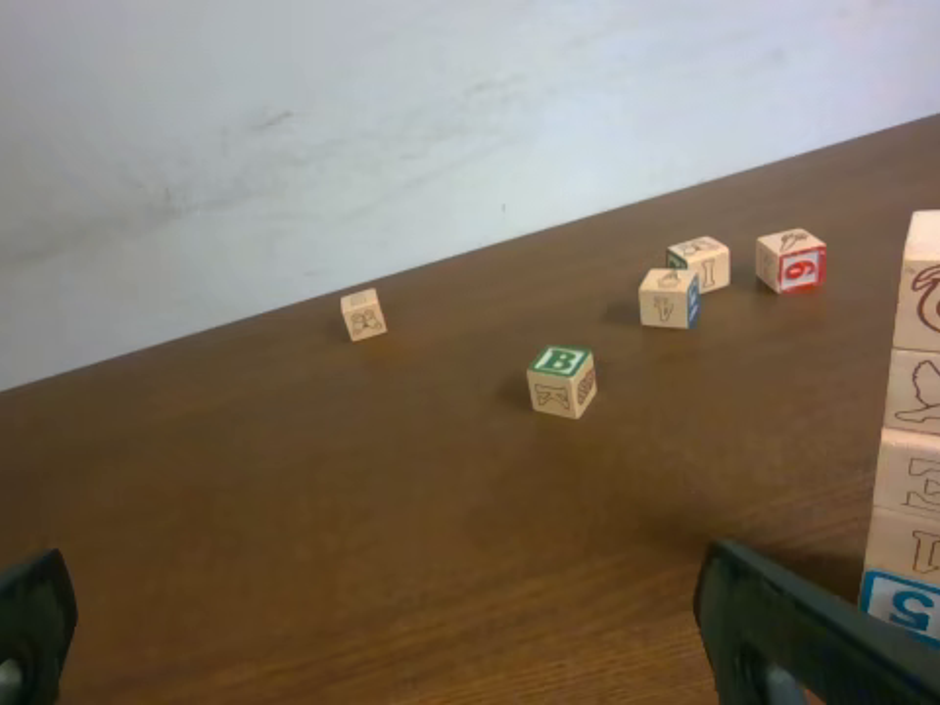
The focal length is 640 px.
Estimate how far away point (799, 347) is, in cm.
37.9
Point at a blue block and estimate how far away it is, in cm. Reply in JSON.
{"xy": [929, 610], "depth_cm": 21.8}
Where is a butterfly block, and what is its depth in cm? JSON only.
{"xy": [564, 369], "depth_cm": 37.3}
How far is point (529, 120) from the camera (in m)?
0.574
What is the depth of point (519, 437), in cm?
38.0
